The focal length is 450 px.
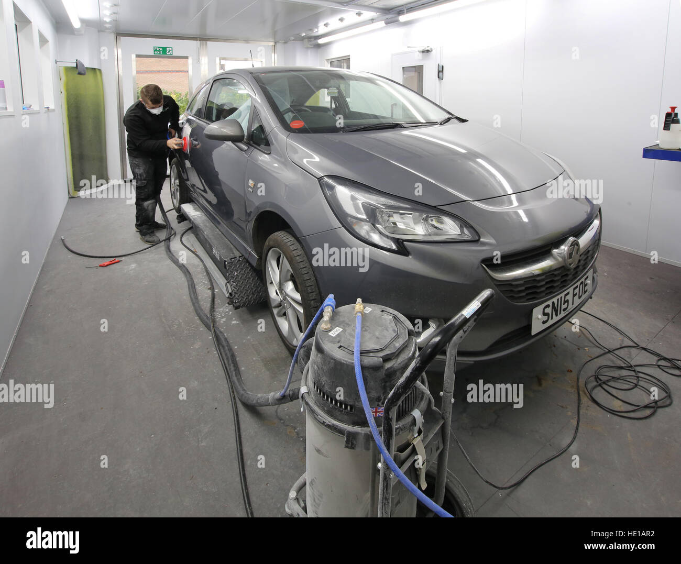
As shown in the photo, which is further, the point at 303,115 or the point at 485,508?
the point at 303,115

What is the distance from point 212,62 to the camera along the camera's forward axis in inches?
361

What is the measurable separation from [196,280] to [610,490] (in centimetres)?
283

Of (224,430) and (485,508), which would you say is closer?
(485,508)

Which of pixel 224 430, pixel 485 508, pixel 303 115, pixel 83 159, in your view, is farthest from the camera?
pixel 83 159

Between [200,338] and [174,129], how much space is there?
269 cm

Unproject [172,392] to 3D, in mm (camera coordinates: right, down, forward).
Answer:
(-792, 521, 2127)

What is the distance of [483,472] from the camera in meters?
1.68

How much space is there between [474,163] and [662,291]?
2.13 m

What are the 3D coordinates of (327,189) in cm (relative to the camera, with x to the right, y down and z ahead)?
(-6, -38, 186)

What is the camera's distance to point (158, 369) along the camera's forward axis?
231cm

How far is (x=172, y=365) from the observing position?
2.35 m

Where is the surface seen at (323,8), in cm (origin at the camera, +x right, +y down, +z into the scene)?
(-23, -385, 634)

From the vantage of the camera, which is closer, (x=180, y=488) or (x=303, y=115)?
(x=180, y=488)

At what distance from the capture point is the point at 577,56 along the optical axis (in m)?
4.20

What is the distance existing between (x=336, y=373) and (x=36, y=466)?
4.45 feet

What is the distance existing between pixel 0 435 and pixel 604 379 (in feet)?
8.92

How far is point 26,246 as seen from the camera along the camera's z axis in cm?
321

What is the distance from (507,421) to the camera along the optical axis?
1.94m

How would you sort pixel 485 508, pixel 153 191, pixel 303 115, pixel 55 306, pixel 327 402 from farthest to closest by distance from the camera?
1. pixel 153 191
2. pixel 55 306
3. pixel 303 115
4. pixel 485 508
5. pixel 327 402

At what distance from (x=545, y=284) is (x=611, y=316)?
137 centimetres

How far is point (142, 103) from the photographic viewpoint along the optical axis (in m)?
4.12

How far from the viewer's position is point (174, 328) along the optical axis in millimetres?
2730
